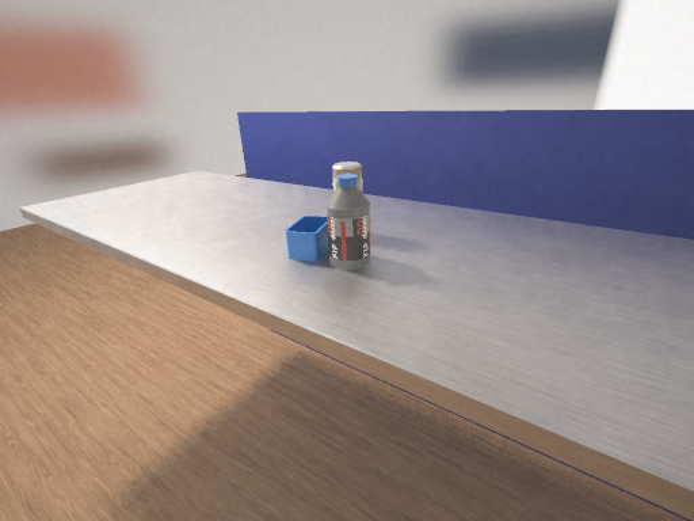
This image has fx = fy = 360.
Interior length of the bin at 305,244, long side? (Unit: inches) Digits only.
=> 3.1
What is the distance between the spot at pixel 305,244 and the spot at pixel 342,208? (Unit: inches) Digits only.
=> 3.9
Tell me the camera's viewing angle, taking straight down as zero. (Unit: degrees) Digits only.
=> 65
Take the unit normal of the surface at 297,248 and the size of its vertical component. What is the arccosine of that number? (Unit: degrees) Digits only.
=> 90
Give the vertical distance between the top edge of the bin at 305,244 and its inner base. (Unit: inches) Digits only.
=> 1.7
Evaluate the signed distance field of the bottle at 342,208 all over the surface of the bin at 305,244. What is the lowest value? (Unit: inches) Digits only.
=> 0.6
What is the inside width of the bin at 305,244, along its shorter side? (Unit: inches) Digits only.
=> 1.9
